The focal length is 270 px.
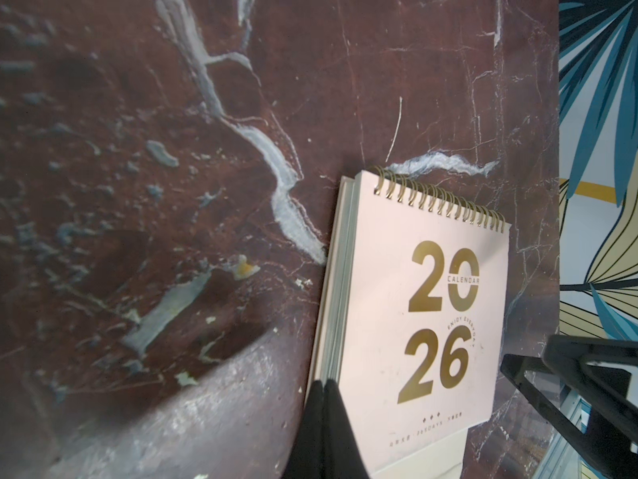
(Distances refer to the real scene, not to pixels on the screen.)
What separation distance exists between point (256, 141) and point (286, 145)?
1.3 centimetres

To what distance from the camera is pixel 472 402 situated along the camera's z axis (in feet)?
0.588

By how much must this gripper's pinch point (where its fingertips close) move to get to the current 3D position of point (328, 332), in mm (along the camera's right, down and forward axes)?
(3, -10, 29)

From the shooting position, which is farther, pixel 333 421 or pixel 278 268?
pixel 278 268

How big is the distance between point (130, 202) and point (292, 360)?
0.290 ft

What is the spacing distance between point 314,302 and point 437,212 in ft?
0.272

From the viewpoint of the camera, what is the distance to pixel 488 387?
18.9 centimetres

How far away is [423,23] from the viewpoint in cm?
14.8

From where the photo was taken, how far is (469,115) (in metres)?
0.180

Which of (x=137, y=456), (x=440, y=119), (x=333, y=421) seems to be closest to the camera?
(x=333, y=421)

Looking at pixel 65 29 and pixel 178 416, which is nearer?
pixel 65 29

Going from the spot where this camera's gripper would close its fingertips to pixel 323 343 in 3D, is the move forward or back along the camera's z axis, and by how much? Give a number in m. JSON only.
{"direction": "forward", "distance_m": 0.031}

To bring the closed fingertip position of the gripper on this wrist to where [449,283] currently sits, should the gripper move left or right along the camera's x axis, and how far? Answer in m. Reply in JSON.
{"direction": "right", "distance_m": 0.076}

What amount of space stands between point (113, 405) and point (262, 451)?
0.213ft

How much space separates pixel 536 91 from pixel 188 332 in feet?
1.014

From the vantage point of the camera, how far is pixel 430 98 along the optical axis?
0.158 metres

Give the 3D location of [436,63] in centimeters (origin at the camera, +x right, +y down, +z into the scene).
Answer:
(6.9, -9.8, 15.7)

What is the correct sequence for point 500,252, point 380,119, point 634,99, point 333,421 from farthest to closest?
point 634,99
point 500,252
point 380,119
point 333,421

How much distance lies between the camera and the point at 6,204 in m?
0.073

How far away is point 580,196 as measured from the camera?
32.1 centimetres

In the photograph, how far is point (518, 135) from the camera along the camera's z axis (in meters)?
0.219

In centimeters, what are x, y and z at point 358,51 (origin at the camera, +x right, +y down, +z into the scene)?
(1.9, -8.4, 12.7)

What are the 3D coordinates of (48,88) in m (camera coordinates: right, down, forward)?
(-0.075, -0.039, 0.075)

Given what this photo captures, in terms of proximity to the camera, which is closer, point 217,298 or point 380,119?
point 217,298

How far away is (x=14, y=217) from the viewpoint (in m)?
0.074

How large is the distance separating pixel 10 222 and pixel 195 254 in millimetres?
47

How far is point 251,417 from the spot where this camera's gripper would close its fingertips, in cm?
4.3
